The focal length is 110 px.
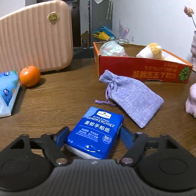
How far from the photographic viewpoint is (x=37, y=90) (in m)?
0.259

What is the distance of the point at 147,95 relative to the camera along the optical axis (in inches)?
7.42

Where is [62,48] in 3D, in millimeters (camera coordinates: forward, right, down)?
(301, -105, -146)

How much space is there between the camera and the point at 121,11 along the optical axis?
1.754 metres

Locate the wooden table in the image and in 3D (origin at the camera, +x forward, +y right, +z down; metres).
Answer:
[65, 96], at (0.240, -0.071, -0.003)

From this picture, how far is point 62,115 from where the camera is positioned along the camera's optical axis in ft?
0.633

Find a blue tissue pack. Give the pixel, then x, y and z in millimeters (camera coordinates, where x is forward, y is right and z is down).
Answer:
(95, 132), at (132, -3, 42)

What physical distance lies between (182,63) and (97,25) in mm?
2760

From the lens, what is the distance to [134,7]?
129.6cm

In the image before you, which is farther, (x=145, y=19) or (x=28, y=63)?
(x=145, y=19)

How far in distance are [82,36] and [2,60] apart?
4.275 meters

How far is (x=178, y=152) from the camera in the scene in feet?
0.186

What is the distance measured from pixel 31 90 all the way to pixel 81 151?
229 millimetres

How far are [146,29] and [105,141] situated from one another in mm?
1581

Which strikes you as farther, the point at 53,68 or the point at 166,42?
the point at 166,42

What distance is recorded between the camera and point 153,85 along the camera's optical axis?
0.287 metres

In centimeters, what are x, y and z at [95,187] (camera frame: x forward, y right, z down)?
(3.9, -0.1, 4.0)

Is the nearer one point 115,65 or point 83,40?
point 115,65

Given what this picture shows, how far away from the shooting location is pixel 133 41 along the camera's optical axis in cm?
162.4
